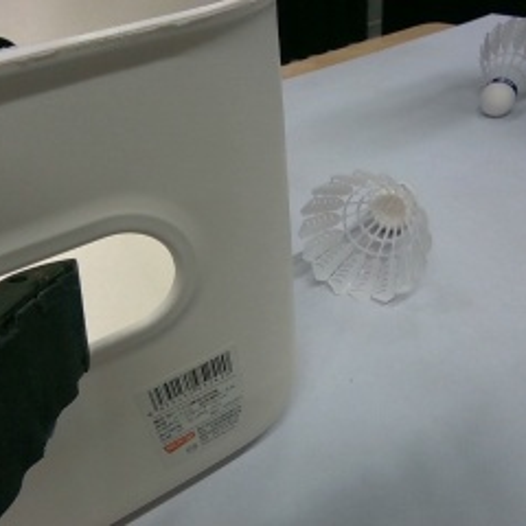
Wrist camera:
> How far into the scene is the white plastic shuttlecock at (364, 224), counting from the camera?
about 27.2 centimetres
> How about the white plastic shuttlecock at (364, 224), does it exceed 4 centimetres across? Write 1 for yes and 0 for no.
1
